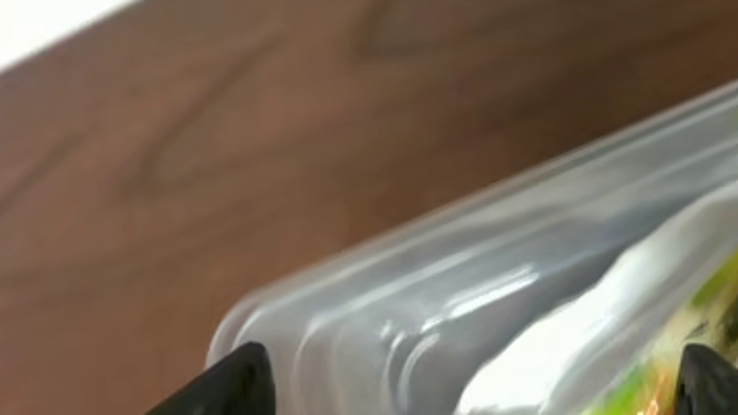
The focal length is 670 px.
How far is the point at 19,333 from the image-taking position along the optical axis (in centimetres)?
36.2

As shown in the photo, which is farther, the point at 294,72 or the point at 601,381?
the point at 294,72

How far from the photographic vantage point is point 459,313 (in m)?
0.267

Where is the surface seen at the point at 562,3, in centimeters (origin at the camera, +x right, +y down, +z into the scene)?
(8.8, -9.4, 29.1)

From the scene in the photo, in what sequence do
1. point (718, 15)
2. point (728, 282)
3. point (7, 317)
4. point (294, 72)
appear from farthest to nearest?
point (7, 317) → point (294, 72) → point (718, 15) → point (728, 282)

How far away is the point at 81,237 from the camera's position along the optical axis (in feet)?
1.188

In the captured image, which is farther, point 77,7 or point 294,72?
point 77,7

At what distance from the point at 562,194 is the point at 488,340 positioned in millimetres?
78

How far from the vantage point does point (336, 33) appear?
0.334 m

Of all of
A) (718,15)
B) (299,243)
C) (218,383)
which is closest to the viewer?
(218,383)

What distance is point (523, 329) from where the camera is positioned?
0.255 m

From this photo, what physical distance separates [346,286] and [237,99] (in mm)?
169

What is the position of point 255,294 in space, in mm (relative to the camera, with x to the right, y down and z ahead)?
(-50, 39, 317)

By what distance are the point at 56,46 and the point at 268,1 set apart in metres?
0.133

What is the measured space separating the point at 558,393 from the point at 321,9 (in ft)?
0.713

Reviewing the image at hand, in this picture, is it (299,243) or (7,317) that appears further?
(7,317)

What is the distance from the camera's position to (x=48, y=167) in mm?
381

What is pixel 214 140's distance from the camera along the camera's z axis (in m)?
0.346

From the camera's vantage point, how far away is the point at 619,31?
278 mm

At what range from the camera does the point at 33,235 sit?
1.225 ft

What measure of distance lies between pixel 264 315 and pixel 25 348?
216mm

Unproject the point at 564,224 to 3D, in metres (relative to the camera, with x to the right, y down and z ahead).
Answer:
(0.072, 0.007, 0.239)

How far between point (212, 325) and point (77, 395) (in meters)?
0.075
